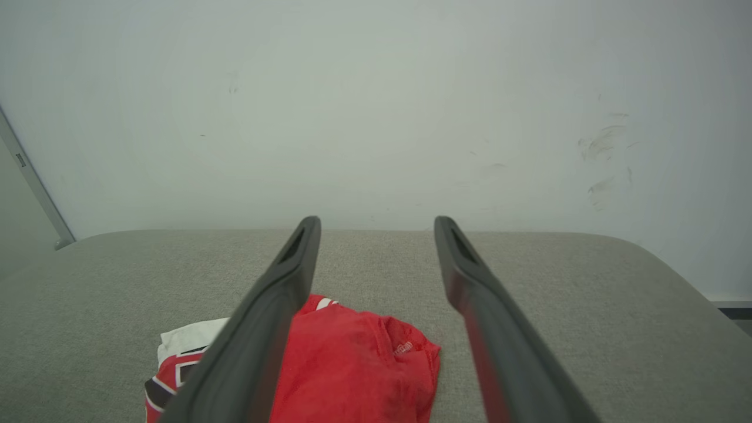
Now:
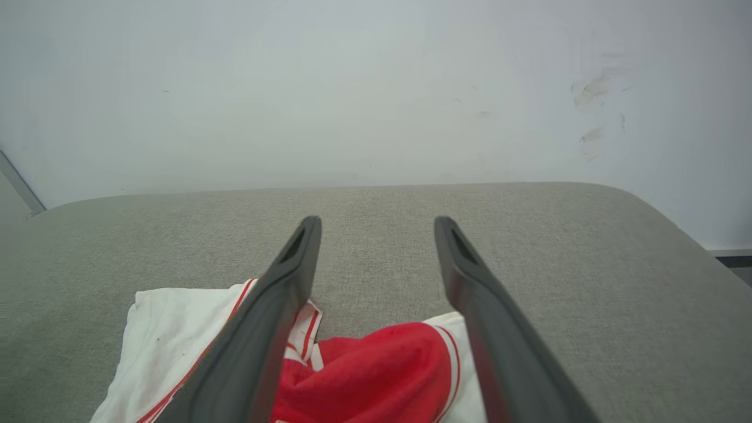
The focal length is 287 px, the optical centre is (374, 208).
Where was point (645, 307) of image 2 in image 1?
[654, 365]
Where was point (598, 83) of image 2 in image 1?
[604, 139]
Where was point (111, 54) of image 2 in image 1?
[155, 100]
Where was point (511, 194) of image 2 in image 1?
[522, 244]
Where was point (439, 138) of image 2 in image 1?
[452, 186]
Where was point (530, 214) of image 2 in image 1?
[541, 266]
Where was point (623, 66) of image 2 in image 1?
[627, 124]
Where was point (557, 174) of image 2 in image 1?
[567, 223]
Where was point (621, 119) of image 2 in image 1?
[627, 172]
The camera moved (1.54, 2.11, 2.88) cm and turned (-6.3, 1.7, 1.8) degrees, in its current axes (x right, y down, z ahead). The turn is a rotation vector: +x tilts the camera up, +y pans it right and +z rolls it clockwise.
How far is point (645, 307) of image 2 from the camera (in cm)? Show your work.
Same point in image 1: (654, 365)
Lens distortion: too large to triangulate
Depth by eye ≈ 24.4 cm
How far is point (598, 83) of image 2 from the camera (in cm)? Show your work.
Same point in image 1: (604, 139)
Lens distortion: too large to triangulate
Depth by eye ≈ 50.2 cm
